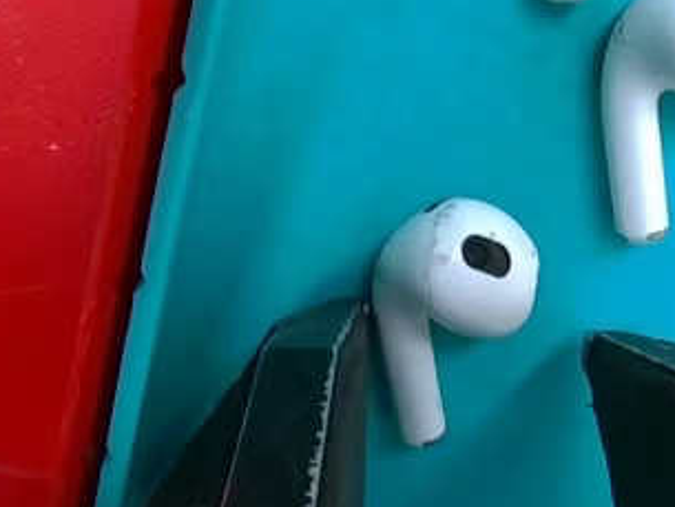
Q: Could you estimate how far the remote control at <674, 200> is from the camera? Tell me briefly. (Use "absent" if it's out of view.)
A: absent
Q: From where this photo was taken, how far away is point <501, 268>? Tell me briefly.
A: The distance between the lens and point <501, 268> is 8.8 cm.
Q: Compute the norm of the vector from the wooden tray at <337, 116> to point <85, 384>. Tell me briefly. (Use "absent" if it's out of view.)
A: absent
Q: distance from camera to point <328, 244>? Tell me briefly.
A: The distance between the lens and point <328, 244> is 9.5 cm.
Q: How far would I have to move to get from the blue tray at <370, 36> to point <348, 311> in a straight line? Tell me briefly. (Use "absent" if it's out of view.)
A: A straight line from the blue tray at <370, 36> to point <348, 311> would be 2.8 cm long.
